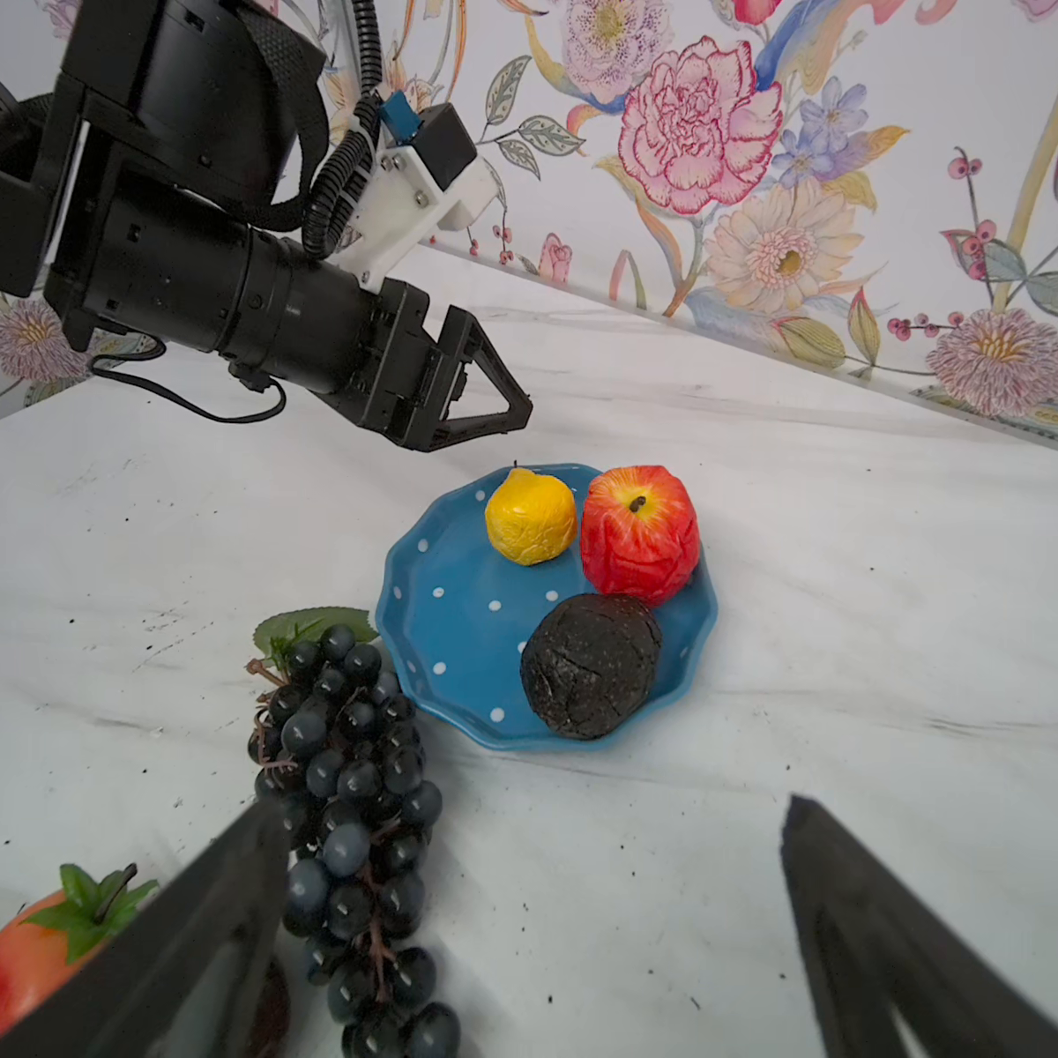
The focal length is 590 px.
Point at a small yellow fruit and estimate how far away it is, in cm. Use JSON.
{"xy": [531, 509], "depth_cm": 35.7}
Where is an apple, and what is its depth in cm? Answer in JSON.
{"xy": [637, 516], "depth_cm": 31.1}
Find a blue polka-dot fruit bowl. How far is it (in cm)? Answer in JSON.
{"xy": [466, 604], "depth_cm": 36.3}
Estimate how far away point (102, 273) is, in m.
0.211
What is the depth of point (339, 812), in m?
0.249
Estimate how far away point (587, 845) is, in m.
0.273
